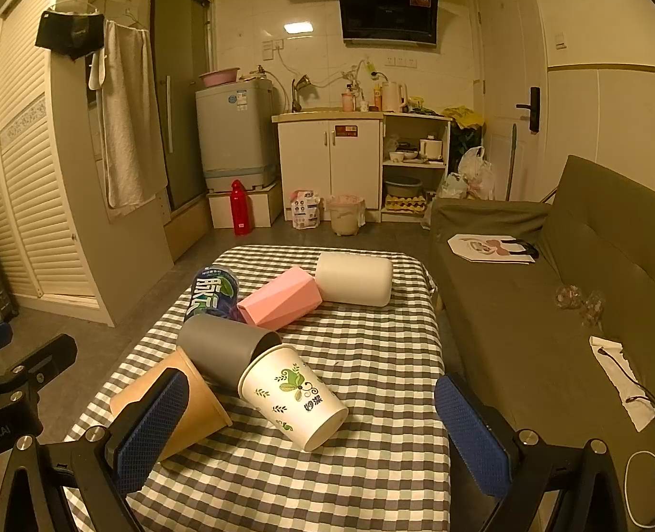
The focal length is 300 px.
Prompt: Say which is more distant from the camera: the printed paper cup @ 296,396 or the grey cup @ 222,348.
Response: The grey cup

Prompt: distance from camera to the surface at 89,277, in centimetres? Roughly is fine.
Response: 99 centimetres

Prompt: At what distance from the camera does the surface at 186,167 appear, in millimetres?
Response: 1791 millimetres

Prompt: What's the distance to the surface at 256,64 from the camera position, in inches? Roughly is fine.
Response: 78 inches

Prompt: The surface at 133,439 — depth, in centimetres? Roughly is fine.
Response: 6 centimetres

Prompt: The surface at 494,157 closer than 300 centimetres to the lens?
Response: Yes

